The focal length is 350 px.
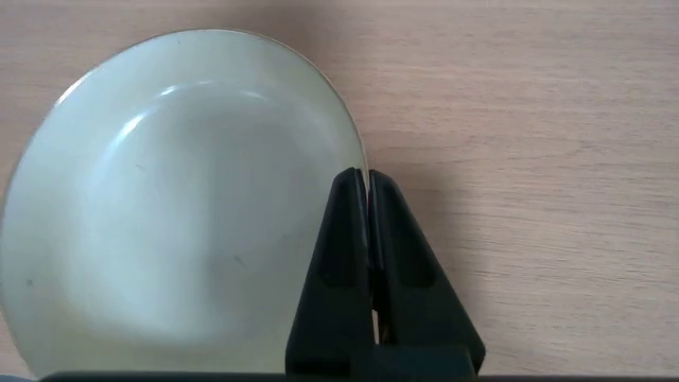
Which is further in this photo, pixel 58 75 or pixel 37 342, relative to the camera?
pixel 58 75

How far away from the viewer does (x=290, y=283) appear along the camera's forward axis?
0.523 feet

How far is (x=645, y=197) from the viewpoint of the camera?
0.463 feet

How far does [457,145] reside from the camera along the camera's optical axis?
15.5 cm

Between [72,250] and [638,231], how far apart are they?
9.53 inches

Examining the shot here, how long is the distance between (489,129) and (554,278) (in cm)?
6.7

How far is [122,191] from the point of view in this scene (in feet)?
0.55

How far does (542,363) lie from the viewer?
126 mm

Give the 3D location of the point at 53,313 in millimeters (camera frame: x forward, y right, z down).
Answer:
(146, -121, 53)

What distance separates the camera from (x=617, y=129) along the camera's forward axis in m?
0.15

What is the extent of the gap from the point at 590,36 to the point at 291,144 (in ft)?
0.50

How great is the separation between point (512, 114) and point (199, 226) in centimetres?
15.5

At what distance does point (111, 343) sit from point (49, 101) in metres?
0.13

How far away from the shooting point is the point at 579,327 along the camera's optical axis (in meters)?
0.13

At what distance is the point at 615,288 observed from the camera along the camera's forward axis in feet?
0.43

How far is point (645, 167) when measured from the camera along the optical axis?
0.14m

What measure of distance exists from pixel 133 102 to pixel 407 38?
0.14 metres

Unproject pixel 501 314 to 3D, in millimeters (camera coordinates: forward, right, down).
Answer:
(133, 62, 48)

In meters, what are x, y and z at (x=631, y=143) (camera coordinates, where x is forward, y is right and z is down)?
(0.148, 0.125, -0.019)
